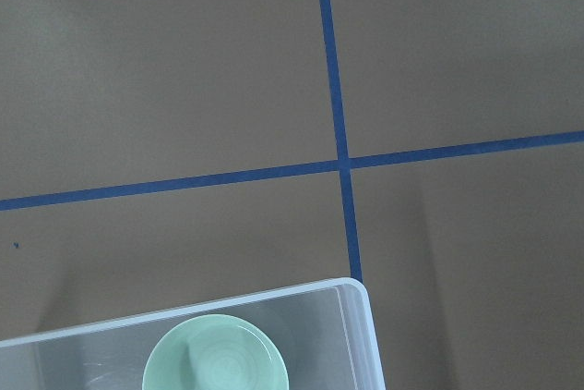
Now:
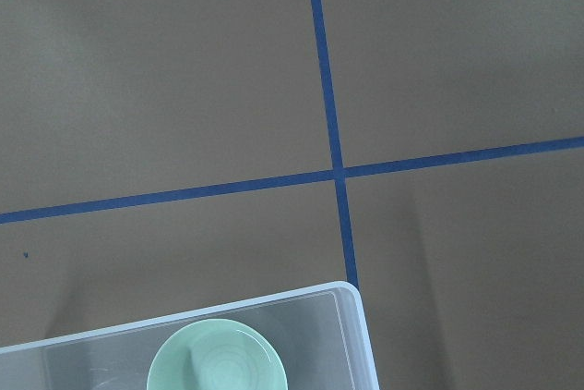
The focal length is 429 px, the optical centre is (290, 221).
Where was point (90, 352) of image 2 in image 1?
[84, 346]
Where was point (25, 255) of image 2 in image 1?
[15, 245]
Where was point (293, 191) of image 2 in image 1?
[296, 182]
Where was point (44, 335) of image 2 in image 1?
[36, 328]
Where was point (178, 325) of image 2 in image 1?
[176, 320]
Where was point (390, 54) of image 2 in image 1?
[399, 41]
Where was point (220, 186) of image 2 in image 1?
[219, 175]
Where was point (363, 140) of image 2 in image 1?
[370, 130]
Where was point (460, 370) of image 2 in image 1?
[466, 368]
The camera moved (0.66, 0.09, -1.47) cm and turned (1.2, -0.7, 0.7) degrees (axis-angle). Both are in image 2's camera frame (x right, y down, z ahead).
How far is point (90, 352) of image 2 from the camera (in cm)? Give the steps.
In image 1: (84, 346)
Lens distortion: small
Without the rotation = (84, 346) rotated by (-1.2, 0.7, -0.7) degrees = (91, 358)
Shift in y = 358 − 352 = 6 px, too small to triangulate
Depth ≈ 40.8 cm
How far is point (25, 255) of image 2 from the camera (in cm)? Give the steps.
In image 1: (15, 245)
Lens distortion: small
Without the rotation = (15, 245) rotated by (-1.2, 0.7, -0.7) degrees = (22, 257)
Shift in x = 22 − 25 = -3 px, too small to triangulate
Depth ≈ 42.1 cm
